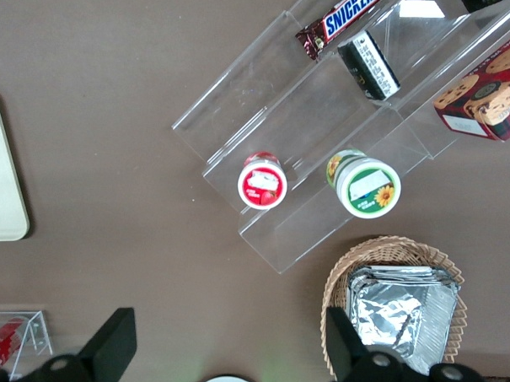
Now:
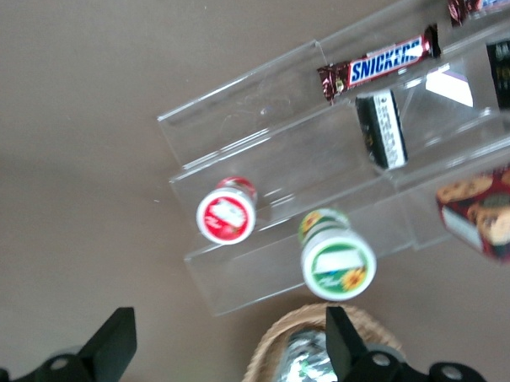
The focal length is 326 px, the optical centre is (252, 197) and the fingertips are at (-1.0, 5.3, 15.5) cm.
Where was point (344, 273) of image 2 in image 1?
[376, 193]
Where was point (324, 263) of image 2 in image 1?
[357, 190]
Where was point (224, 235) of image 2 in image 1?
[266, 201]
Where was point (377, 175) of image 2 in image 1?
[377, 108]
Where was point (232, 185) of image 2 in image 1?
[257, 158]
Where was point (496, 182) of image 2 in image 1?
[482, 75]
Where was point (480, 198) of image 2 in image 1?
[471, 93]
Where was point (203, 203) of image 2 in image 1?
[240, 180]
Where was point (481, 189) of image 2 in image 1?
[470, 85]
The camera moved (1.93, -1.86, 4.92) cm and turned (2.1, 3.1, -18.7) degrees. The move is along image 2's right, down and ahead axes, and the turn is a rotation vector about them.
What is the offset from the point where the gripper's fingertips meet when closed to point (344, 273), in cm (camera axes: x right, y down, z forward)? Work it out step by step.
In image 1: (376, 193)
Lens distortion: small
Without the rotation = (376, 193) rotated by (-2.1, -3.1, 18.7) degrees = (350, 241)
Shift in y = 241 - 273 = -32 px
Pixels from centre = 241 - 197 = 44 px
Depth = (focal length * move down - pixels from centre * move ahead) / shift = (326 * (-1.86) - 44 * 4.92) / (-32) = (-606.36 - 216.48) / (-32) = -822.84 / (-32) = 25.7 cm
Right of the camera = (x - centre x) * depth / focal length = (344 - 252) * 25.7 / 326 = 7.3 cm
Down from the camera = (y - centre y) * depth / focal length = (273 - 197) * 25.7 / 326 = 6.0 cm
Offset = (right, down, depth) - fingertips = (7.3, 6.0, 25.7) - (-1.0, 5.3, 15.5) = (8.3, 0.7, 10.2) cm
Between the fingers? no
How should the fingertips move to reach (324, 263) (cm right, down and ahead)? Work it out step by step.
In image 1: (357, 190)
Lens distortion: small
Without the rotation = (357, 190) rotated by (-2.1, -3.1, 18.7) degrees = (333, 232)
Shift in y = 232 - 263 = -31 px
Pixels from centre = 232 - 197 = 35 px
Depth = (focal length * move down - pixels from centre * move ahead) / shift = (326 * (-1.86) - 35 * 4.92) / (-31) = (-606.36 - 172.2) / (-31) = -778.56 / (-31) = 25.1 cm
Right of the camera = (x - centre x) * depth / focal length = (324 - 252) * 25.1 / 326 = 5.5 cm
Down from the camera = (y - centre y) * depth / focal length = (263 - 197) * 25.1 / 326 = 5.1 cm
Offset = (right, down, depth) - fingertips = (5.5, 5.1, 25.1) - (-1.0, 5.3, 15.5) = (6.5, -0.2, 9.6) cm
Between the fingers? no
